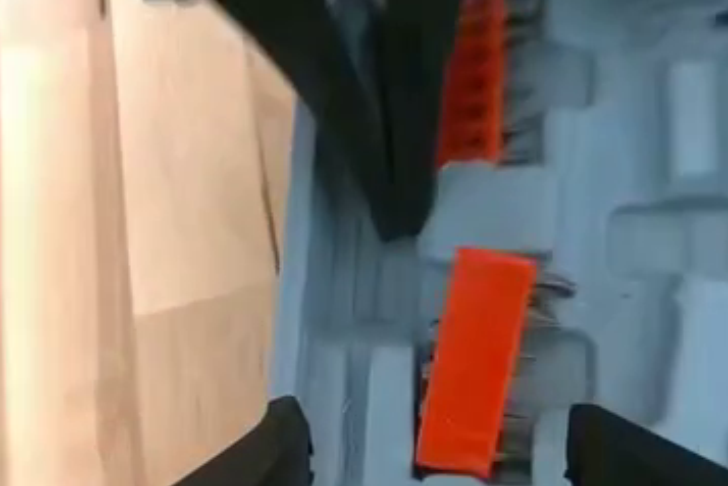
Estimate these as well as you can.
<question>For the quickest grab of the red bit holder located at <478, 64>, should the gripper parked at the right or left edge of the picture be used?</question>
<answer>Right.</answer>
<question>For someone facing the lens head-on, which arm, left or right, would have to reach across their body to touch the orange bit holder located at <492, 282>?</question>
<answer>Right.</answer>
